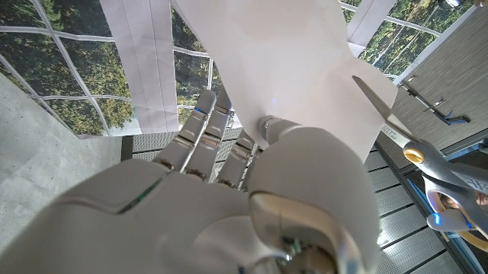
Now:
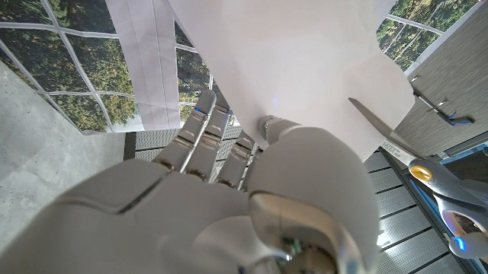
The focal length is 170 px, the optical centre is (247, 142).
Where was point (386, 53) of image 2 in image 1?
[385, 55]
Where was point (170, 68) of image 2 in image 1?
[168, 71]
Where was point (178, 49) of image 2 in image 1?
[175, 52]
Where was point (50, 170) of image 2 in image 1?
[45, 176]
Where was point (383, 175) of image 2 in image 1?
[381, 174]
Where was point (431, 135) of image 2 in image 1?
[427, 134]
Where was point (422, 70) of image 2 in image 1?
[419, 70]
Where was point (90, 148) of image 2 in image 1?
[86, 151]
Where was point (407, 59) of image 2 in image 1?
[405, 61]
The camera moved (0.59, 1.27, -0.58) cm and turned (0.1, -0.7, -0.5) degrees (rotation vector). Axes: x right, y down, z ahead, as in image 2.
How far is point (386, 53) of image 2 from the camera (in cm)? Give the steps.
In image 1: (385, 55)
Lens distortion: small, but non-square pixels can throw off triangulation
Depth by eye ≈ 74.7 cm
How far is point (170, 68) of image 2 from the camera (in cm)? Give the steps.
In image 1: (168, 71)
Lens distortion: small, but non-square pixels can throw off triangulation
Depth by eye ≈ 57.1 cm
